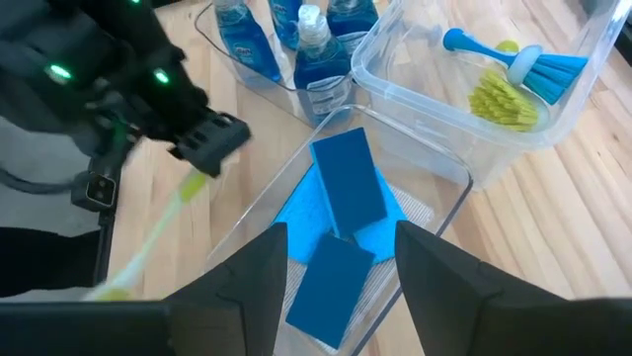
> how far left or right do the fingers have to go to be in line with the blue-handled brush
16.8 cm to the right
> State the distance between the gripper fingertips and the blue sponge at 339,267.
roughly 24.9 cm
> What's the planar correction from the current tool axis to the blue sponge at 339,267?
1.7 cm to the right / 15.4 cm down
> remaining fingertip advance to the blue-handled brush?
roughly 16.1 cm
